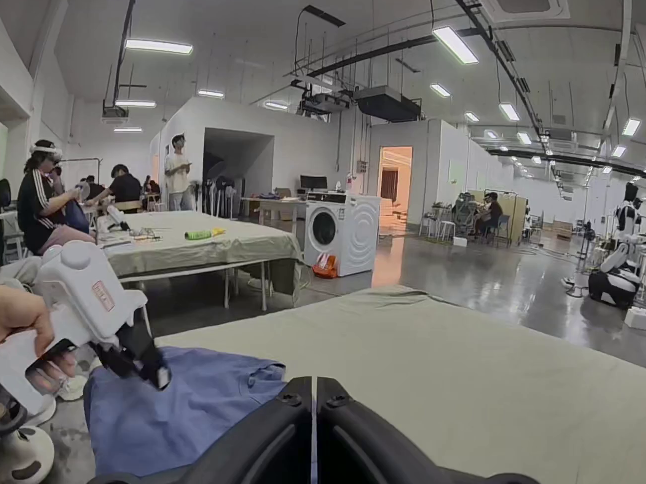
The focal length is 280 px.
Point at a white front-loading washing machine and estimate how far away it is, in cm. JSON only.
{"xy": [342, 228], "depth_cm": 273.7}
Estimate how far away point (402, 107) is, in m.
6.215
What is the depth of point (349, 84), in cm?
696.3
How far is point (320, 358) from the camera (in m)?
0.643
